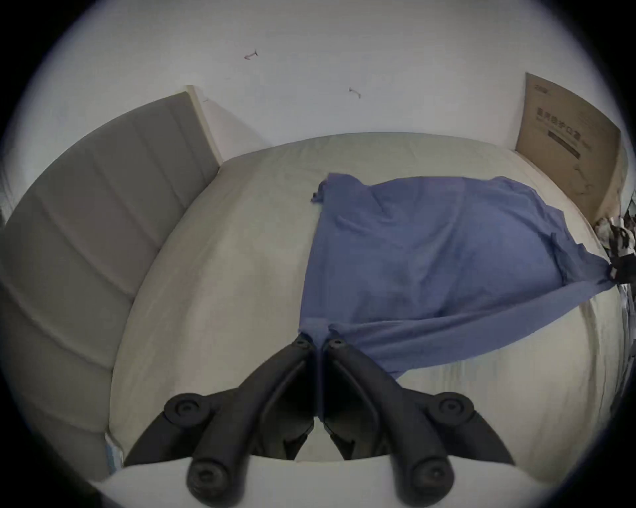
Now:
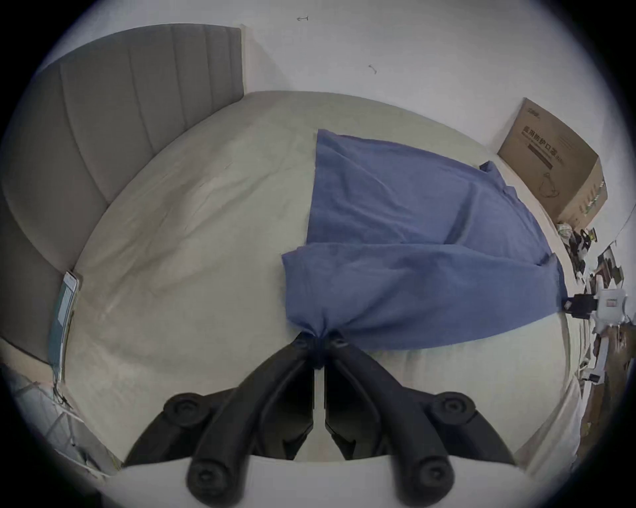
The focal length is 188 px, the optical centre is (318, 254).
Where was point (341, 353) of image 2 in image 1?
on the gripper
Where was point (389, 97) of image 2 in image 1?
[384, 122]
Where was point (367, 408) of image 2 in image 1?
on the gripper
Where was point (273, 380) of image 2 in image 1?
on the gripper
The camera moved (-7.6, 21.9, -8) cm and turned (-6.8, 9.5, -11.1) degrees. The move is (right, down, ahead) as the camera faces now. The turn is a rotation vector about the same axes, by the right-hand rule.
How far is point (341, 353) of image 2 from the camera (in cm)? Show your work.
Match in image 1: it moves with the camera, so can't triangulate
Depth ≈ 7.9 cm
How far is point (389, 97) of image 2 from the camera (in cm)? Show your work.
Match in image 1: (384, 122)
Lens distortion: too large to triangulate
Depth ≈ 64.2 cm
